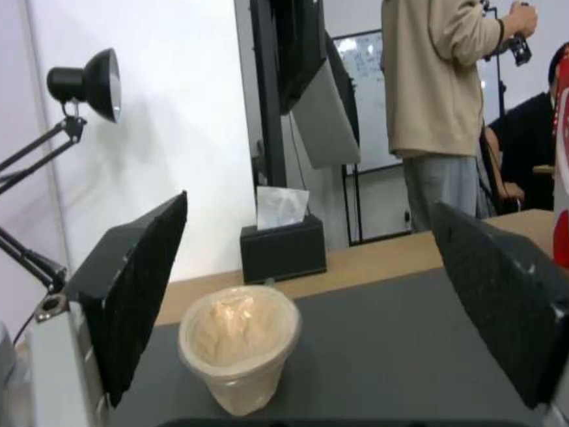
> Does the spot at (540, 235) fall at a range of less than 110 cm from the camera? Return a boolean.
true
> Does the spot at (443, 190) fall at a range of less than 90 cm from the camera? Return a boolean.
false
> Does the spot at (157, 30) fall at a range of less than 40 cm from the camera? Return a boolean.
false
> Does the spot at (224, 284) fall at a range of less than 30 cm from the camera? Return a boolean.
false
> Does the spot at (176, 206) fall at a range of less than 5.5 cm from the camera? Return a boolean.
false
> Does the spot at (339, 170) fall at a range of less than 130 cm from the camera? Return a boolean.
false
